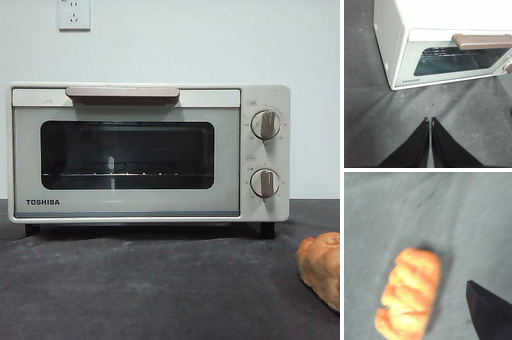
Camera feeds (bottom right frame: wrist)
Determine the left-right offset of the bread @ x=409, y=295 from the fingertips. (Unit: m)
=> 0.016 to the right
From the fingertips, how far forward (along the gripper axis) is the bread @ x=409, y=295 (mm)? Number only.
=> 105
